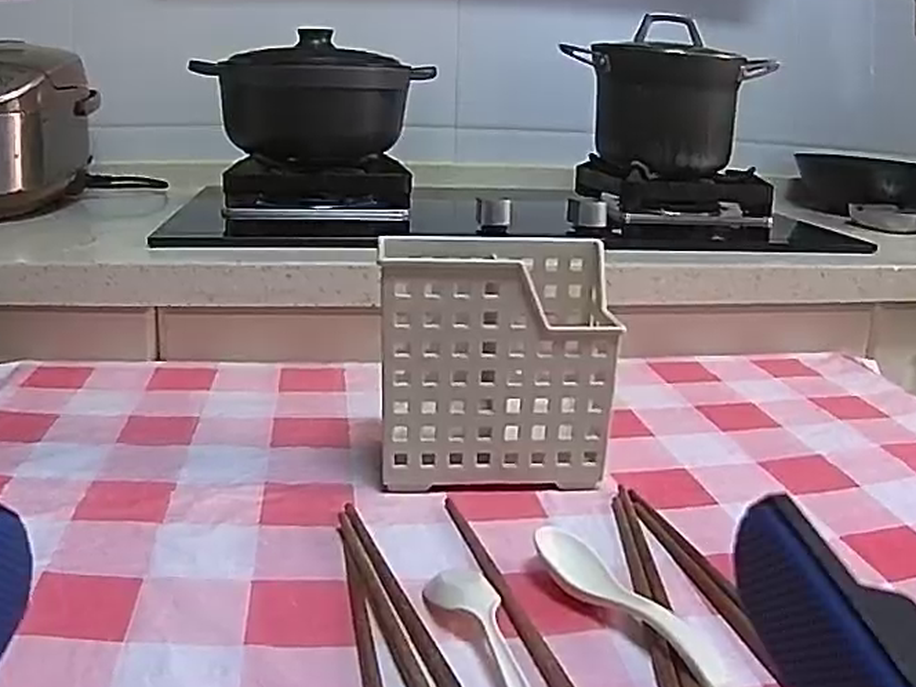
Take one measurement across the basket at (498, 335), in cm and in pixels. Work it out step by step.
Actual span ≈ 14.0 cm
Edges: (382, 364), (615, 361)
Span in pixels = sqrt((615 - 382)^2 + (364 - 361)^2) = 233 px
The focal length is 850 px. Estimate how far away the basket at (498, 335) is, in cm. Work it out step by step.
Depth = focal length * actual span / span in pixels = 850 * 14.0 / 233 = 51.1 cm
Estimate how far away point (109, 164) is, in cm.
128.9
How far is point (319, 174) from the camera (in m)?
0.961
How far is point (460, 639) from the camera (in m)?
0.364
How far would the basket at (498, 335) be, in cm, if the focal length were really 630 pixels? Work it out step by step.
Depth = focal length * actual span / span in pixels = 630 * 14.0 / 233 = 37.9 cm
